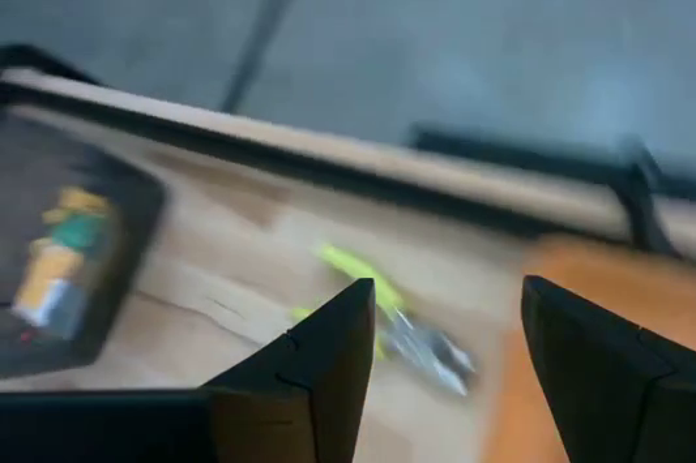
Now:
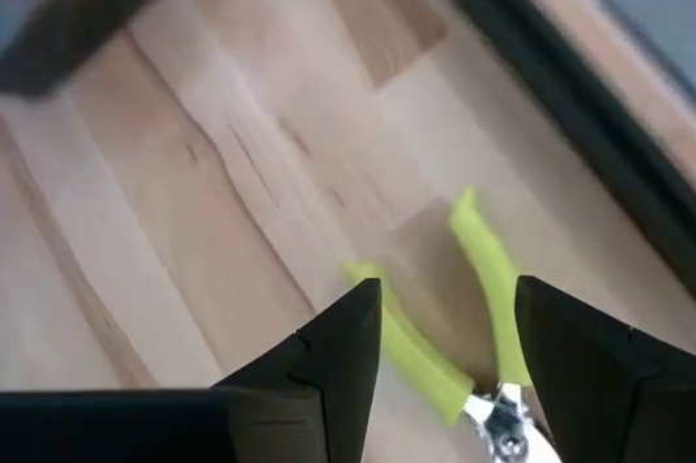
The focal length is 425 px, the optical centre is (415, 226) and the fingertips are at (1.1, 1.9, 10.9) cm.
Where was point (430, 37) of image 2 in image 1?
[283, 196]
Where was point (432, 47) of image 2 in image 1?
[288, 200]
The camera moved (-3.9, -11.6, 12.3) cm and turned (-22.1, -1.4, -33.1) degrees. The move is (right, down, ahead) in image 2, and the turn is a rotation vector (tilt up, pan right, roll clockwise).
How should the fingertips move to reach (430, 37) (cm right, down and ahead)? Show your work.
Match in image 1: (283, 196)
Lens distortion: small
Without the rotation = (283, 196) rotated by (22.1, 1.4, 33.1) degrees = (369, -50)
Parallax in y = -50 − 37 = -87 px
Pixels from centre = -50 − 226 = -276 px
Depth = (focal length × move down − pixels from centre × move ahead) / parallax = (425 × (-11.6) − (-276) × 12.3) / (-87) = (-4930 − (-3394.8)) / (-87) = -1535.2 / (-87) = 17.6 cm
Right of the camera = (x − centre x) × depth / focal length = (430 − 415) × 17.6 / 425 = 0.6 cm
Down from the camera = (y − centre y) × depth / focal length = (37 − 226) × 17.6 / 425 = -7.8 cm
Offset = (right, down, depth) − fingertips = (0.6, -7.8, 17.6) − (1.1, 1.9, 10.9) = (-0.5, -9.7, 6.7) cm
Between the fingers? no
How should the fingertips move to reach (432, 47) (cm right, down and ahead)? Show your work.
Match in image 1: (288, 200)
Lens distortion: small
Without the rotation = (288, 200) rotated by (22.1, 1.4, 33.1) degrees = (372, -42)
Parallax in y = -42 − 47 = -89 px
Pixels from centre = -42 − 226 = -268 px
Depth = (focal length × move down − pixels from centre × move ahead) / parallax = (425 × (-11.6) − (-268) × 12.3) / (-89) = (-4930 − (-3296.4)) / (-89) = -1633.6 / (-89) = 18.4 cm
Right of the camera = (x − centre x) × depth / focal length = (432 − 415) × 18.4 / 425 = 0.7 cm
Down from the camera = (y − centre y) × depth / focal length = (47 − 226) × 18.4 / 425 = -7.7 cm
Offset = (right, down, depth) − fingertips = (0.7, -7.7, 18.4) − (1.1, 1.9, 10.9) = (-0.4, -9.6, 7.5) cm
Between the fingers? no
